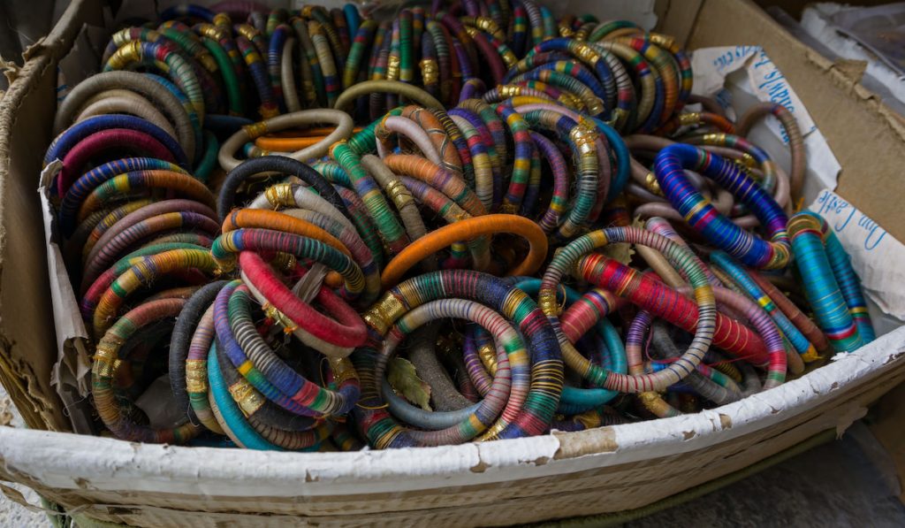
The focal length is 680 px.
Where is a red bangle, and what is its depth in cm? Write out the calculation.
Position in the image: (304, 311)
Edge pixels: (239, 264), (361, 345)
Span in pixels = √((361 - 239)² + (345 - 264)²) = 146 px
True span ≈ 6.2 cm
Distance from the camera = focal length · true span / span in pixels = 680 · 6.2 / 146 = 28.9 cm
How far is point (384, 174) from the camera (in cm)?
34.5
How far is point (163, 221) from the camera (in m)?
0.347
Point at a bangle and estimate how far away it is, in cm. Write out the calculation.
Position in the image: (487, 297)
Edge pixels: (369, 340), (561, 361)
Span in pixels = √((561 - 369)² + (361 - 340)²) = 193 px
True span ≈ 9.4 cm
Distance from the camera = focal length · true span / span in pixels = 680 · 9.4 / 193 = 33.1 cm
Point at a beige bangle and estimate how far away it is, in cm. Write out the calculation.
Position in the image: (283, 125)
Edge pixels: (217, 154), (353, 123)
Span in pixels = √((353 - 217)² + (154 - 123)²) = 139 px
True span ≈ 9.5 cm
Distance from the camera = focal length · true span / span in pixels = 680 · 9.5 / 139 = 46.5 cm
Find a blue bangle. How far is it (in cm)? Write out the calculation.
Position in the image: (113, 123)
Edge pixels: (57, 136), (180, 145)
Span in pixels = √((180 - 57)² + (145 - 136)²) = 123 px
True span ≈ 6.7 cm
Distance from the camera = focal length · true span / span in pixels = 680 · 6.7 / 123 = 37.0 cm
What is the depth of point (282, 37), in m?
0.478
